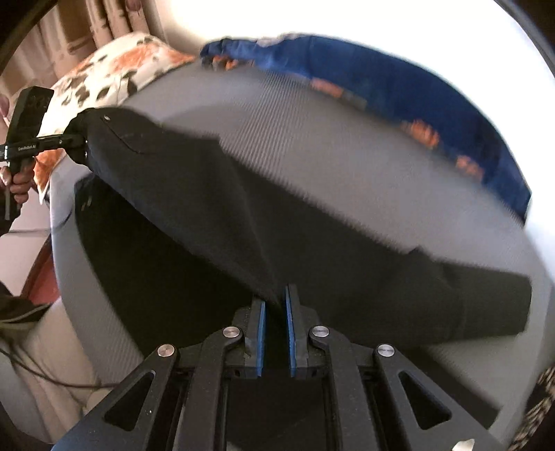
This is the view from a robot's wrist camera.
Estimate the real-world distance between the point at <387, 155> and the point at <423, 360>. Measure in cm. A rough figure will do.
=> Between the point at <387, 155> and the point at <423, 360>, the distance is 26 cm.
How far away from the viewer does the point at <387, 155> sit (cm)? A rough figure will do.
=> The camera is separated from the point at <387, 155> by 26 cm.
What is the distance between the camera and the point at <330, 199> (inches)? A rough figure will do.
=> The point at <330, 199> lies at roughly 9 in from the camera.
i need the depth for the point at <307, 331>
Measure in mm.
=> In this image, the depth of the point at <307, 331> is roughly 80 mm.
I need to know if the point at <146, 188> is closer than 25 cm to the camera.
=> yes
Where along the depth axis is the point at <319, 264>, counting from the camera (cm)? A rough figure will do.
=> Measured from the camera, the point at <319, 264> is 17 cm away.
